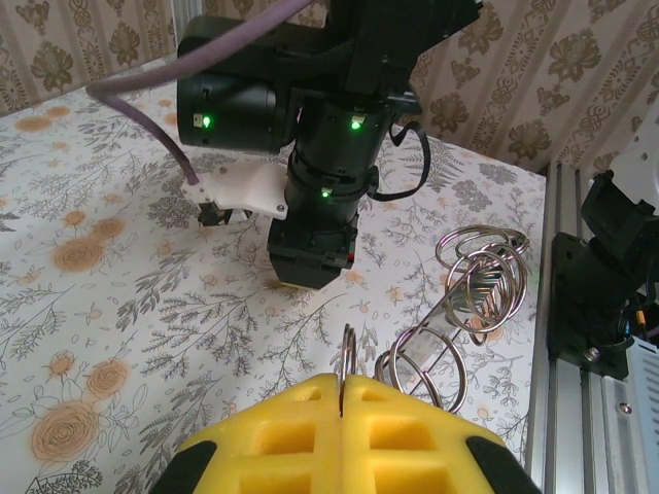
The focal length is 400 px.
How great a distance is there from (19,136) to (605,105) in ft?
2.667

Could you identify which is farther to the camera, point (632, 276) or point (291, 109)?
point (632, 276)

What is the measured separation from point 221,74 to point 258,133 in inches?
1.40

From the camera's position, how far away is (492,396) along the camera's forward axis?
34.2 centimetres

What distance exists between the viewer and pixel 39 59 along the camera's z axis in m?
0.581

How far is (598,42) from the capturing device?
1.813ft

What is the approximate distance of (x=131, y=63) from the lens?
0.727 meters

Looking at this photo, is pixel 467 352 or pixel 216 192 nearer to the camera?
pixel 216 192

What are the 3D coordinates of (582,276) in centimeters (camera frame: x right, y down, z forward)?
(25.7, 3.0, 41.1)

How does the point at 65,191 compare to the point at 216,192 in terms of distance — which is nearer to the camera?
the point at 216,192

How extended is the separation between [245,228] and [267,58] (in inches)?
10.12

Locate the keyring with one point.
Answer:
[480, 277]

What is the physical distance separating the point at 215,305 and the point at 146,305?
0.060m

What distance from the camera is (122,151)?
51.2cm

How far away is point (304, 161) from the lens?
0.848 feet

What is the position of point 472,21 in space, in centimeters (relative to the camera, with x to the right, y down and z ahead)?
(6.9, -11.3, 19.8)

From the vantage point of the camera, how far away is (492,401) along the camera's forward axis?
13.34 inches

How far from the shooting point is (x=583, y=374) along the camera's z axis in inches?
14.80
